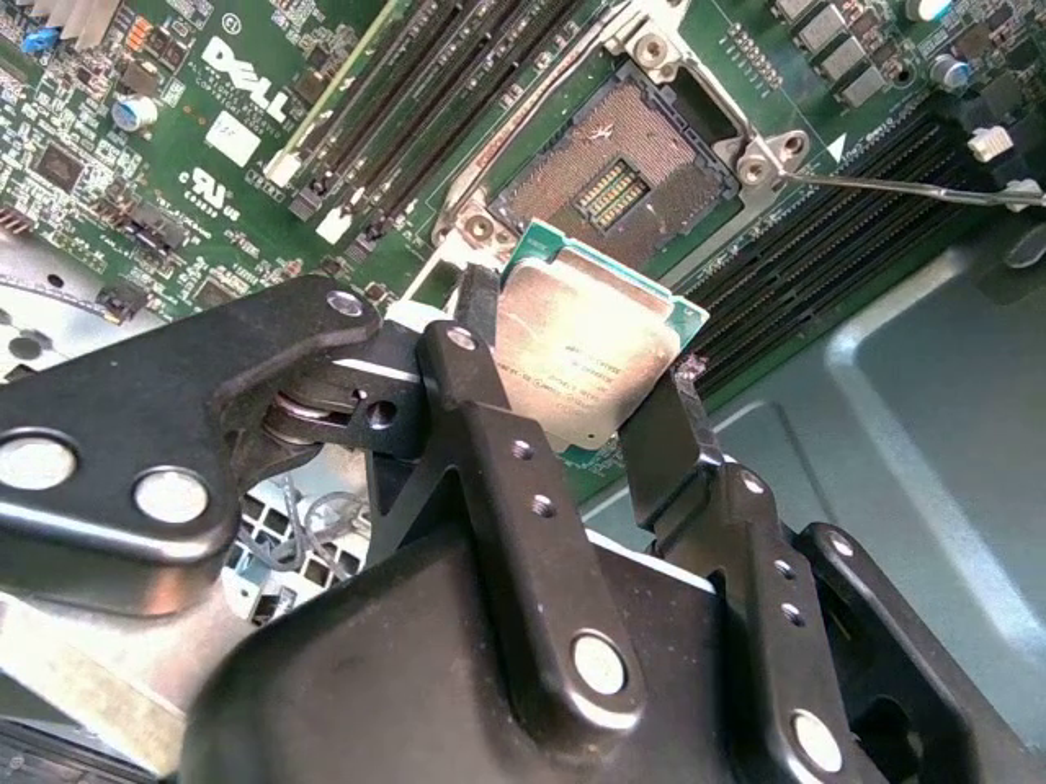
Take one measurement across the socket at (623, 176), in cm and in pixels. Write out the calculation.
True size: about 5.0 cm
Edges: (569, 122), (682, 235)
Size in the image = sqrt((682 - 569)^2 + (235 - 122)^2) = 160 px
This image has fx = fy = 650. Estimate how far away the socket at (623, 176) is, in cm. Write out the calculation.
Distance = focal length * true size / size in the image = 650 * 5.0 / 160 = 20.3 cm
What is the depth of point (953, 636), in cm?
14.2
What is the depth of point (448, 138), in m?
0.19
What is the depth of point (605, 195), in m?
0.20
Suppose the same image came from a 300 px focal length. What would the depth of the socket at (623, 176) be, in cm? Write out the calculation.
Distance = focal length * true size / size in the image = 300 * 5.0 / 160 = 9.4 cm
